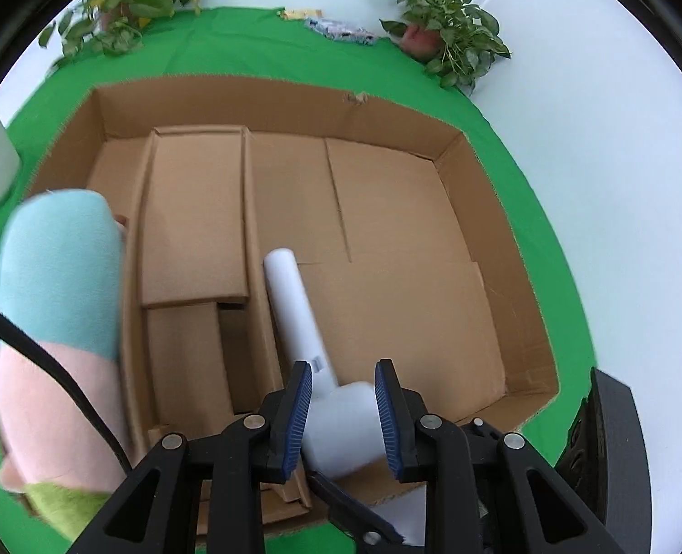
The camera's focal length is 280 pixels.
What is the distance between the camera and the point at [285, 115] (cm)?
I'd estimate 30.5 cm.
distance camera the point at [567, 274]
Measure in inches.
It's 22.3 in away.
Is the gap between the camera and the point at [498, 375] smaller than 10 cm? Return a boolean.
False
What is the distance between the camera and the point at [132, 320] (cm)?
Somewhere near 13.9 cm.
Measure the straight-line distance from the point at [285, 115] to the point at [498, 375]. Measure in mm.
Roughly 428 mm.
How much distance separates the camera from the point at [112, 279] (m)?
That's 0.120 m.
